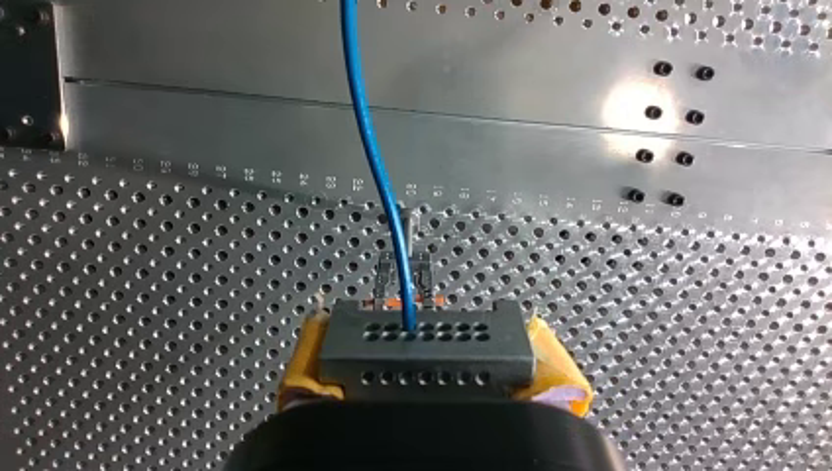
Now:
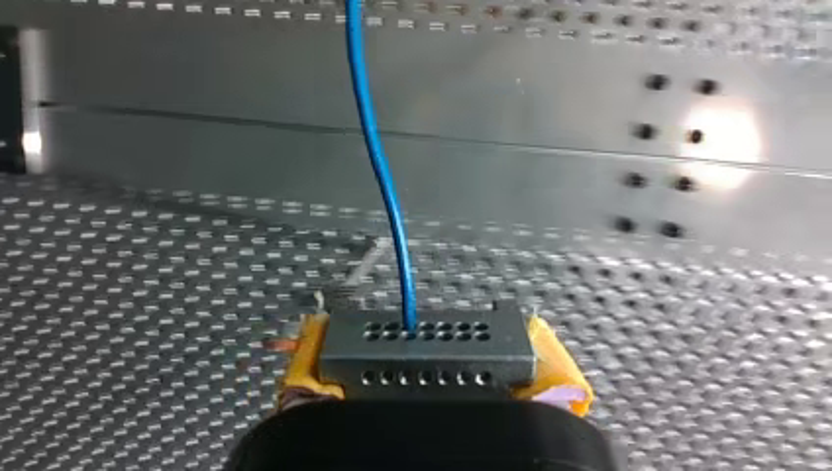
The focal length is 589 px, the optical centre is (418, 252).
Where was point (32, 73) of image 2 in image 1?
[70, 52]
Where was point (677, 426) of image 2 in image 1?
[674, 373]
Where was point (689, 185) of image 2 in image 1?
[692, 160]
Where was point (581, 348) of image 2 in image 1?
[594, 306]
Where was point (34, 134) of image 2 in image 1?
[67, 110]
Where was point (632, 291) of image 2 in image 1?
[639, 254]
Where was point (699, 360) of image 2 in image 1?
[693, 312]
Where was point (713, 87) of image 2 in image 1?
[710, 73]
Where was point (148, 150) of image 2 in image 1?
[189, 128]
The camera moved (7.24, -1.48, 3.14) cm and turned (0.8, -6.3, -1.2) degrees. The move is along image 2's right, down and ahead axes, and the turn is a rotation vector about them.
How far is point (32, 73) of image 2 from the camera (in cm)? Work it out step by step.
Same point in image 1: (70, 52)
Lens distortion: small
Corrected for the turn = (70, 52) rotated by (-0.8, 6.3, 1.2) degrees = (157, 66)
Parallax in x = 157 − 32 = 125 px
Pixels from centre = 157 − 418 = -261 px
Depth = (focal length × move right − pixels from centre × move ahead) ÷ parallax = (589 × 7.24 − (-261) × 3.14) ÷ 125 = (4264.36 − (-819.54)) ÷ 125 = 5083.9 ÷ 125 = 40.7 cm
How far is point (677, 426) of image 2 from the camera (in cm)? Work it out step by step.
Same point in image 1: (674, 373)
Lens distortion: small
Corrected for the turn = (674, 373) rotated by (-0.8, 6.3, 1.2) degrees = (753, 395)
Parallax in x = 753 − 677 = 76 px
Pixels from centre = 753 − 418 = 335 px
Depth = (focal length × move right − pixels from centre × move ahead) ÷ parallax = (589 × 7.24 − 335 × 3.14) ÷ 76 = (4264.36 − 1051.9) ÷ 76 = 3212.46 ÷ 76 = 42.3 cm
